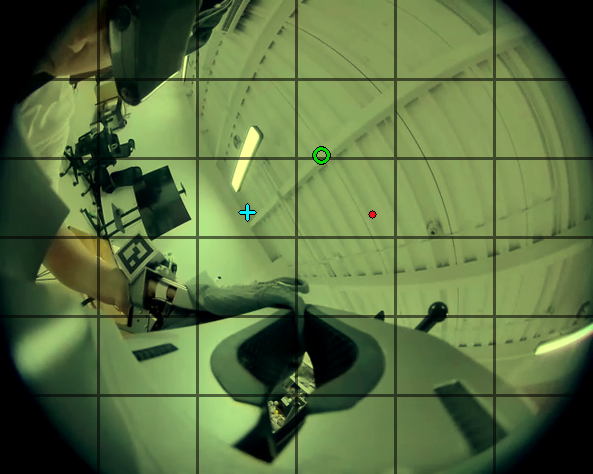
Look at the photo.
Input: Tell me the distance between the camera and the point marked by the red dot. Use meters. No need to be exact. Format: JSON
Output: {"result_m": 1.3}
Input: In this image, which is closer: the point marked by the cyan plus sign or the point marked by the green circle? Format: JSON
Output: {"result": "point marked by the green circle"}
